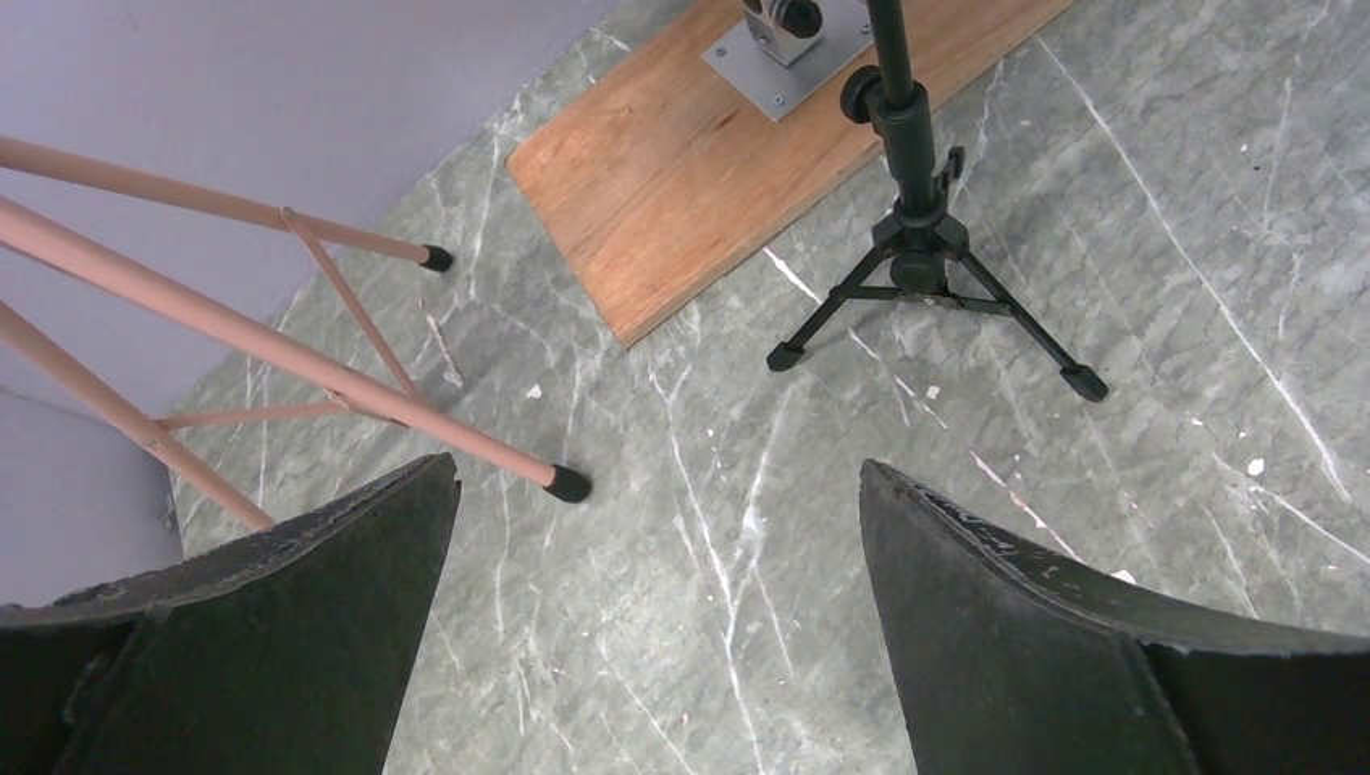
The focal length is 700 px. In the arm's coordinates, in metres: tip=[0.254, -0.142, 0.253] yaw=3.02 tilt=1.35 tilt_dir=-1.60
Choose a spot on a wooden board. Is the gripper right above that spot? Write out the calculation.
Wooden board: at (663, 176)
Spot straight below the gripper: (847, 618)
Offset right in the image ≈ -0.098 m
Offset up in the image ≈ 0.299 m
Image right, in the arm's axes = (cos(yaw), sin(yaw)) = (cos(3.02), sin(3.02)) = (-0.993, 0.121)
Image up, in the arm's axes = (-sin(yaw), cos(yaw)) = (-0.121, -0.993)
Move = offset right × image right + offset up × image up = -0.098 × (-0.993, 0.121) + 0.299 × (-0.121, -0.993) = (0.061, -0.309) m
New position = tip + move = (0.254, -0.142) + (0.061, -0.309) = (0.315, -0.451) m
Length of the move = √(0.061² + (-0.309)²) = 0.315 m
Lined up (within 0.02 m)? 0.315 ≥ 0.02, so no
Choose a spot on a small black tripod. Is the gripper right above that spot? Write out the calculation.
Small black tripod: at (920, 234)
Spot straight below the gripper: (847, 618)
Offset right in the image ≈ 0.062 m
Offset up in the image ≈ 0.152 m
Image right, in the arm's axes = (cos(yaw), sin(yaw)) = (cos(3.02), sin(3.02)) = (-0.993, 0.121)
Image up, in the arm's axes = (-sin(yaw), cos(yaw)) = (-0.121, -0.993)
Move = offset right × image right + offset up × image up = 0.062 × (-0.993, 0.121) + 0.152 × (-0.121, -0.993) = (-0.080, -0.143) m
New position = tip + move = (0.254, -0.142) + (-0.080, -0.143) = (0.174, -0.285) m
Length of the move = √((-0.080)² + (-0.143)²) = 0.164 m
Lined up (within 0.02 m)? 0.164 ≥ 0.02, so no
